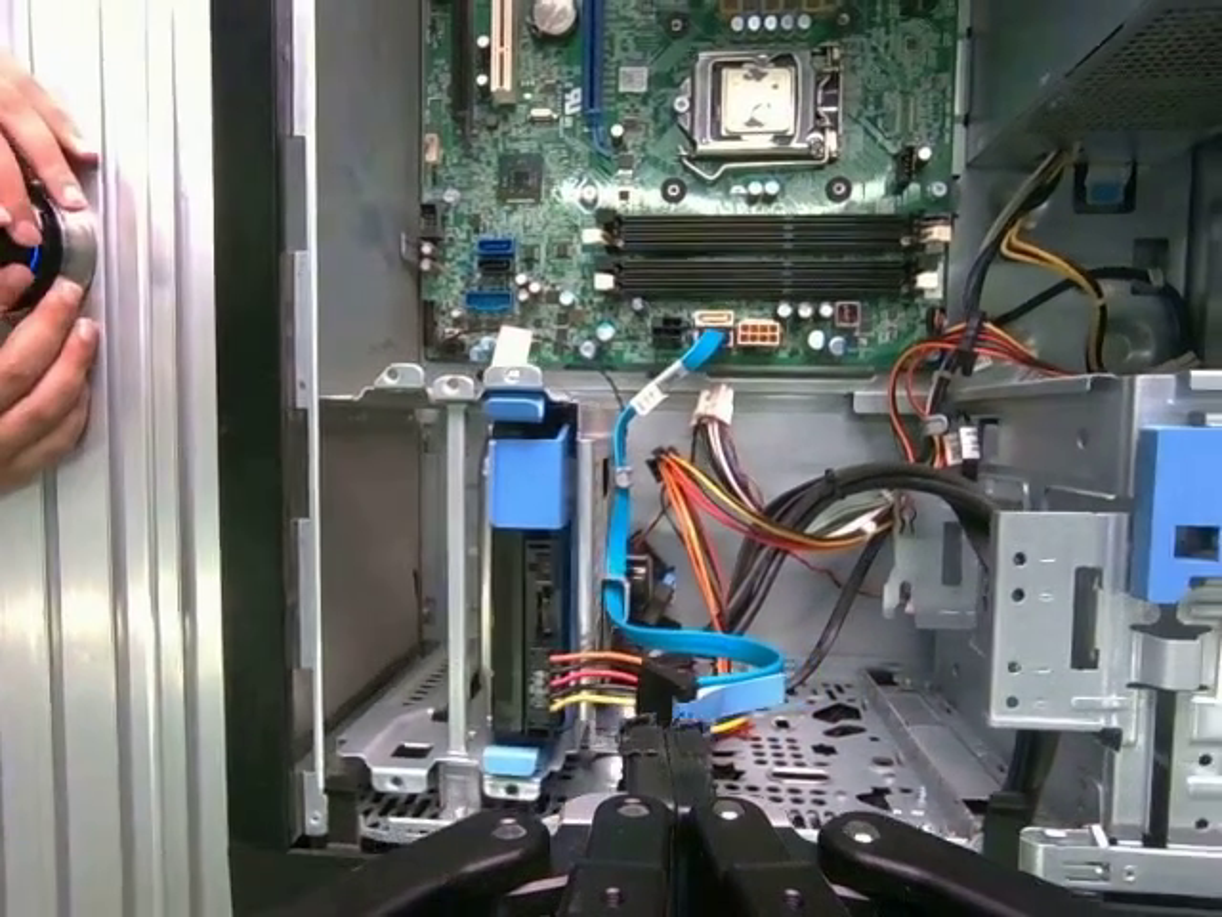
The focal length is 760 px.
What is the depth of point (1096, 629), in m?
0.207
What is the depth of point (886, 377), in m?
0.357
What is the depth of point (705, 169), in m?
0.351
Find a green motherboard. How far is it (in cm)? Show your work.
Position in the image: (655, 170)
Endpoints: (424, 186), (953, 186)
Span in the image = 953 − 424 = 529 px
True span ≈ 24.6 cm
Distance = focal length × true span ÷ span in the image = 760 × 24.6 ÷ 529 = 35.3 cm
